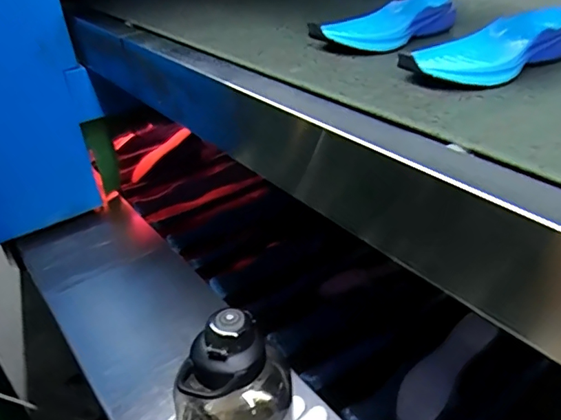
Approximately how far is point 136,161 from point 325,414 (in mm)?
863

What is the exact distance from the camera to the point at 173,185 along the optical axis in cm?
121.6

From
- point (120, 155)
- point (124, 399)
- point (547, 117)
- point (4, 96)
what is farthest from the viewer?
point (120, 155)

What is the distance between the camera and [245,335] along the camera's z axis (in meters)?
0.507

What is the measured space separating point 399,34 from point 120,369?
1.977ft

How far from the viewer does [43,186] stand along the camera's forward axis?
105.0 centimetres

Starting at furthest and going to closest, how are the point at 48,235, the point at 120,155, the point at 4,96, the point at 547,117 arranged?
the point at 120,155 > the point at 48,235 > the point at 4,96 > the point at 547,117

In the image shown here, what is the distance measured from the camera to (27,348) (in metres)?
1.071

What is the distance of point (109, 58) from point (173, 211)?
42.9 centimetres

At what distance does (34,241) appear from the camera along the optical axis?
94.2cm

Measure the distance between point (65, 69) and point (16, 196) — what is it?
0.317 m

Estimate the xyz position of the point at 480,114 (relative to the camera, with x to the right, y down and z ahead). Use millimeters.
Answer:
(179, -86, 447)

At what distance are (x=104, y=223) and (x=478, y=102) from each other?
78.5 centimetres

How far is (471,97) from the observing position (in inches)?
18.88

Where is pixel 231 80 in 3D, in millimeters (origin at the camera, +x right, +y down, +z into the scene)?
(-54, -143, 554)

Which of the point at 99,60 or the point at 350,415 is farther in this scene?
the point at 99,60

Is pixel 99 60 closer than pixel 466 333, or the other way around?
pixel 466 333

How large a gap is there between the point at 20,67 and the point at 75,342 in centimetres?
43.7

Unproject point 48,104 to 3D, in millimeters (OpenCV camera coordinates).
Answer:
(-407, -186, 895)

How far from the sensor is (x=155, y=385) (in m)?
0.705

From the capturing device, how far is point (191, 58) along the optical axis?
2.052 feet

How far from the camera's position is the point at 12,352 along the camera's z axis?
3.500 ft

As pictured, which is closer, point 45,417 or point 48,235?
point 48,235
